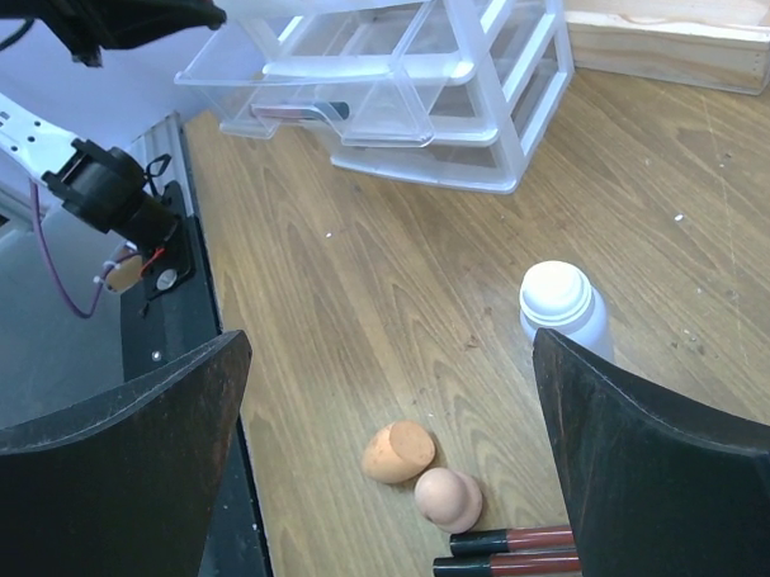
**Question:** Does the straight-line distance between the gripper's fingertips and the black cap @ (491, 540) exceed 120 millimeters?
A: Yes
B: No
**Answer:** A

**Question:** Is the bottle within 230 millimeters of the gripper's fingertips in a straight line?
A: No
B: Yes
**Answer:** B

